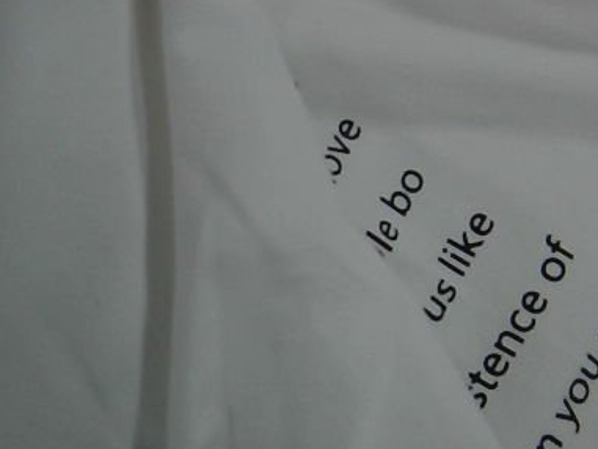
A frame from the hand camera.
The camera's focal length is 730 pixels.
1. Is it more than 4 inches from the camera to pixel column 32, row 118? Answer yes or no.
Yes.
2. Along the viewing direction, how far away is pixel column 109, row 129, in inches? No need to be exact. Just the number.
7
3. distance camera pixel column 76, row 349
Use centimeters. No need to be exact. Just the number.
15
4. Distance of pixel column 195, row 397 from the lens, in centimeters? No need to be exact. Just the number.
16
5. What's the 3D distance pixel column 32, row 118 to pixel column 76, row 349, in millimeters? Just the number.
53
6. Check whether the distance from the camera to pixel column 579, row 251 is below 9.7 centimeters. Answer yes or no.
No.
